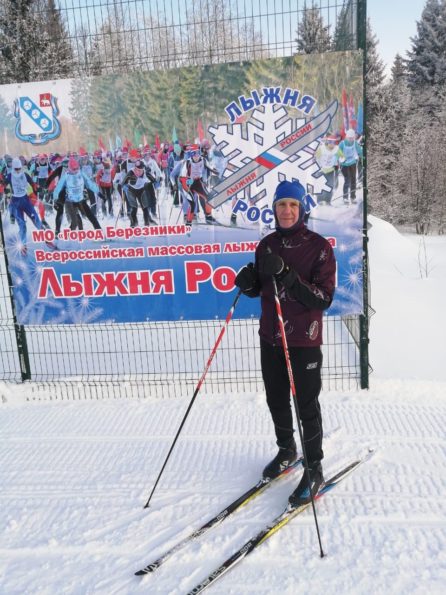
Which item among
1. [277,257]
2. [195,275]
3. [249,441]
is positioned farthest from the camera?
[195,275]

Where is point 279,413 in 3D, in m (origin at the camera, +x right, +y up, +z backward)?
(0.41, -0.83, -3.13)

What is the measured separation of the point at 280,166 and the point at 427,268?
805cm

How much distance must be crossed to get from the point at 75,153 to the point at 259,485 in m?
3.54

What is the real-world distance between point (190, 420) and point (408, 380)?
233 centimetres

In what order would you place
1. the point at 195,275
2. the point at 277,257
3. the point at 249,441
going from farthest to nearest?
the point at 195,275, the point at 249,441, the point at 277,257

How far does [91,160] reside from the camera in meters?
4.40

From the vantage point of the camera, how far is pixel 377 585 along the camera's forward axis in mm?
2244

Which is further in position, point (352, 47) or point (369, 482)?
point (352, 47)

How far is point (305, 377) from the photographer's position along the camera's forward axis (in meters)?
2.89

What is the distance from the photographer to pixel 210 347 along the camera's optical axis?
6.00m

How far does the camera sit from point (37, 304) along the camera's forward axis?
4.78 metres

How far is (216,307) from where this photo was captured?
463 cm

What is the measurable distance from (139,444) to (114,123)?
3063 millimetres

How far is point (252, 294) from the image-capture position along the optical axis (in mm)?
3041

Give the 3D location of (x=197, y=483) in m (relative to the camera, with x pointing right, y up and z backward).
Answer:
(-0.19, -1.36, -3.20)

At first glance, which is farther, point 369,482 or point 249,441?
point 249,441

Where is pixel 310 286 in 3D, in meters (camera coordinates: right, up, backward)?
(0.54, 0.07, -2.71)

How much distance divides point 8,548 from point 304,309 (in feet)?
7.69

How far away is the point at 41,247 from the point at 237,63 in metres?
2.72

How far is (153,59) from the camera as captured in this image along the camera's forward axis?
4309 mm

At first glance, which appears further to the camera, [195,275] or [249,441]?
[195,275]

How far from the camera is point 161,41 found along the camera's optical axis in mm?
4238
